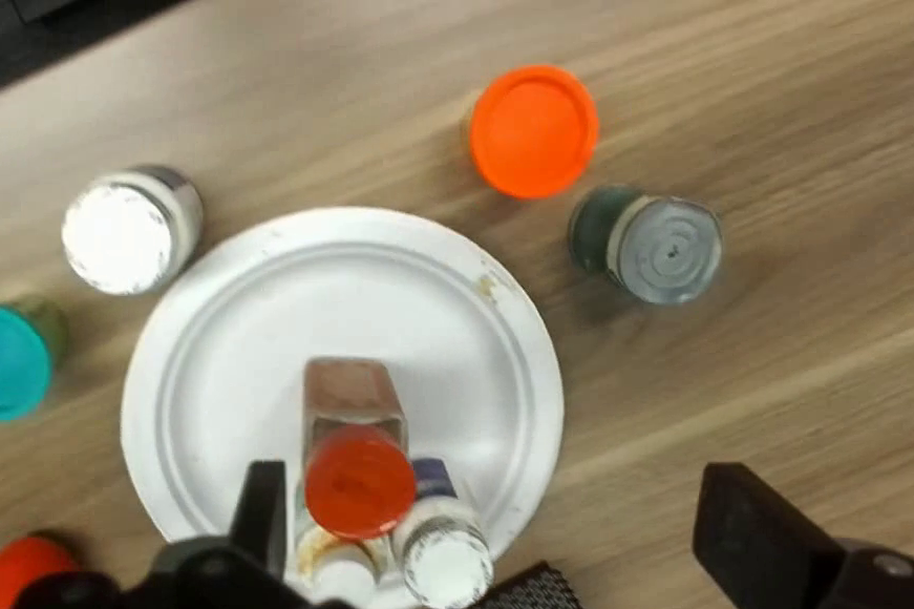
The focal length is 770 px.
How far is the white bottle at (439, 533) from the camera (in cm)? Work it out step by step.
Actual span ≈ 4.1 cm
Opposite edges: (393, 549), (478, 520)
Span in pixels = √((478 − 393)² + (549 − 520)²) = 90 px
Depth = focal length × actual span ÷ span in pixels = 770 × 4.1 ÷ 90 = 35.1 cm
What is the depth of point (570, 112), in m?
0.310
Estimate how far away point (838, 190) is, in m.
0.381
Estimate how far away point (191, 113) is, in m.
0.349
